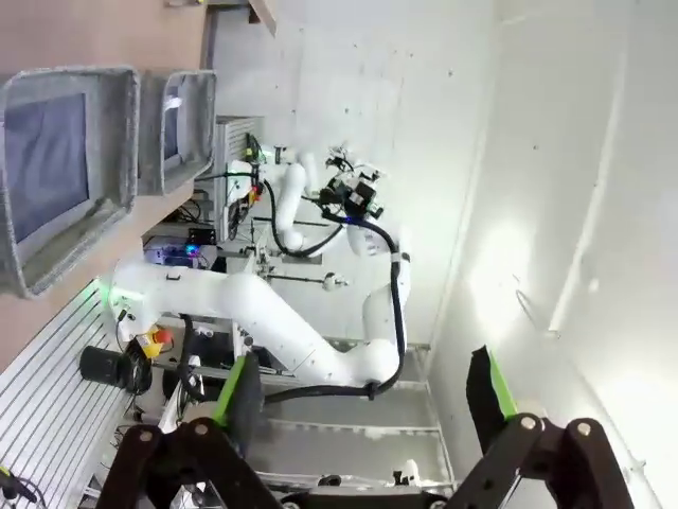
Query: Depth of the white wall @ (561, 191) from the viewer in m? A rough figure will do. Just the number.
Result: 2.1
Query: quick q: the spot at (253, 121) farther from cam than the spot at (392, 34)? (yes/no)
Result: no
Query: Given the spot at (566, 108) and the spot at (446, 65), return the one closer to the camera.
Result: spot at (566, 108)
